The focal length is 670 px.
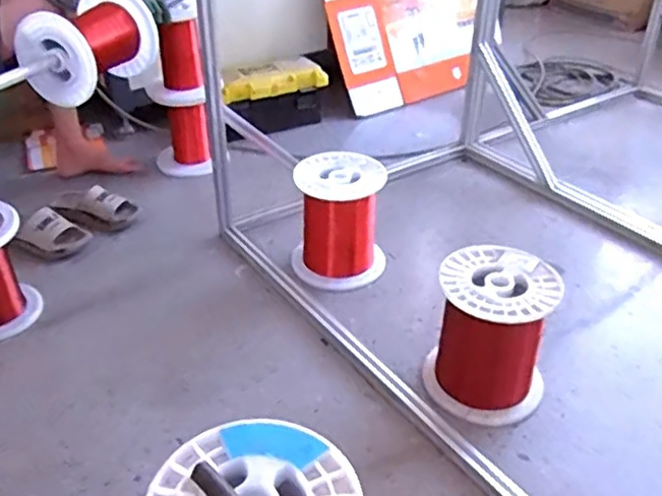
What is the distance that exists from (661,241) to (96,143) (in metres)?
1.497

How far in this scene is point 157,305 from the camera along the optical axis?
1442 mm

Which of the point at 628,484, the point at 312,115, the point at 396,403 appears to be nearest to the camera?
the point at 628,484

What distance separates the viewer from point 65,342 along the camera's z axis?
133.8cm

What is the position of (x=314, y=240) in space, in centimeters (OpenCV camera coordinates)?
(-3.6, -1.6, 144.2)

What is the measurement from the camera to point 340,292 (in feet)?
4.770

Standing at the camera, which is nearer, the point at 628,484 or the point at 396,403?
the point at 628,484

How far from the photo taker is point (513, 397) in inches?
45.79

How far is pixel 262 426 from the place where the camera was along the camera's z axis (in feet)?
1.923

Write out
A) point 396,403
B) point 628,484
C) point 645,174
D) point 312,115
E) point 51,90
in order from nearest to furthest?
1. point 628,484
2. point 396,403
3. point 51,90
4. point 645,174
5. point 312,115

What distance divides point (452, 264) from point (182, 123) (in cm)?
99.5

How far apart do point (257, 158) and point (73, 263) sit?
0.674 m

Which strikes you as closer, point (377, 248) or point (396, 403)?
point (396, 403)

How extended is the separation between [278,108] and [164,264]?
2.312 feet

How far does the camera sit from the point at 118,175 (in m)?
1.852

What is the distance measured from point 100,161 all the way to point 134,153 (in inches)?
4.31

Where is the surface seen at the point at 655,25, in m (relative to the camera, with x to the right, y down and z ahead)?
(1.072, -0.736, 2.278)

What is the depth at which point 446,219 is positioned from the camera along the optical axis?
168.5 centimetres

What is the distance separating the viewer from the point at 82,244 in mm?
1545

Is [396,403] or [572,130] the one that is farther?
[572,130]

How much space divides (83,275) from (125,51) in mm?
520

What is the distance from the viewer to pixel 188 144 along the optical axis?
6.104ft

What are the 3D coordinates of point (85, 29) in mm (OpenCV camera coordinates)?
(-523, -466, 1402)
